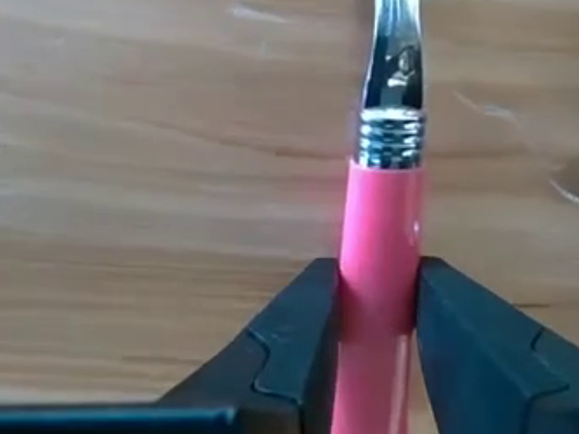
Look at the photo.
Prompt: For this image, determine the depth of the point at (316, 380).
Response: It's 70 millimeters away.

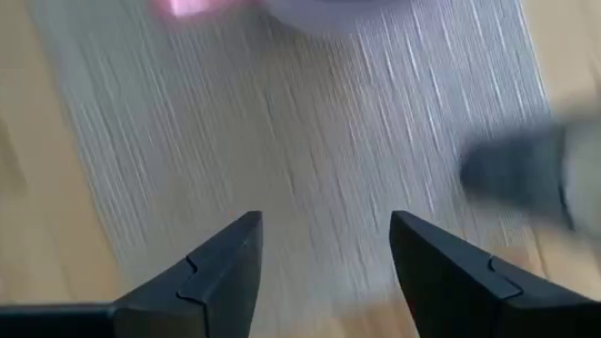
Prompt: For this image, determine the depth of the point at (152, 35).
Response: It's 265 millimeters away.

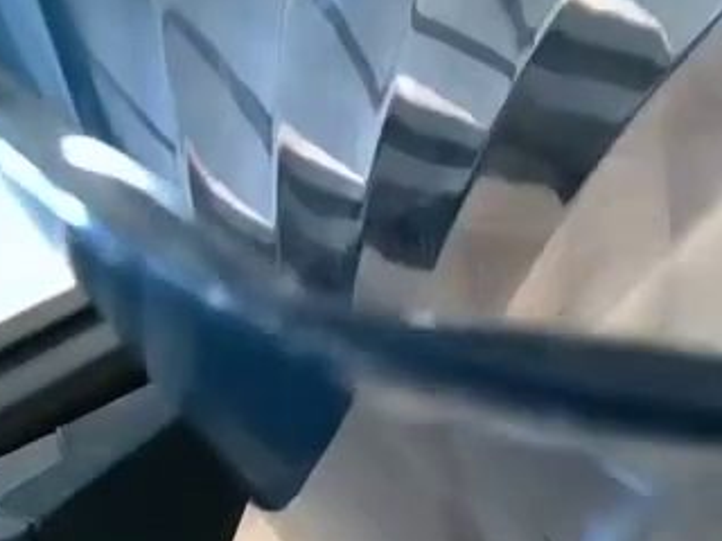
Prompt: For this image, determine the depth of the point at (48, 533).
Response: It's 64 millimeters away.

